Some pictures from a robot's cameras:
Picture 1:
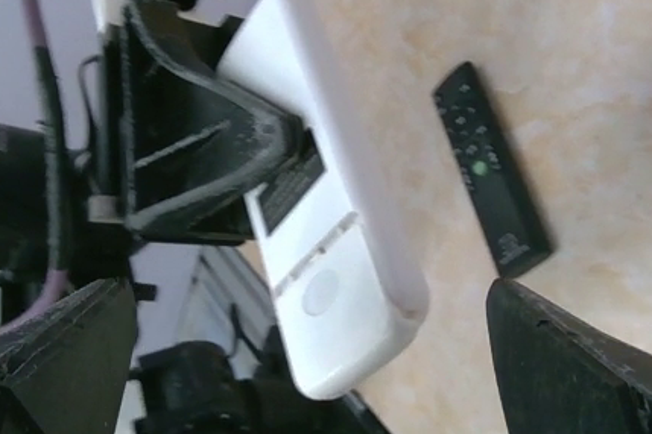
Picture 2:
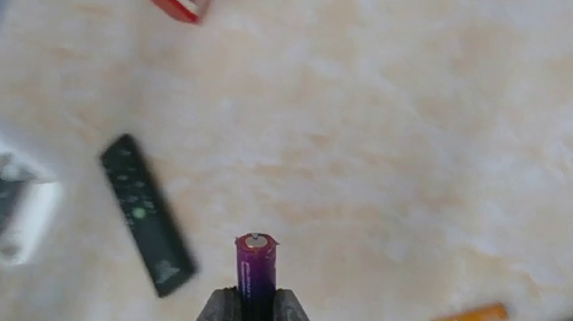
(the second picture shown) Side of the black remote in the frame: left.
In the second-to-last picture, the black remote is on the right.
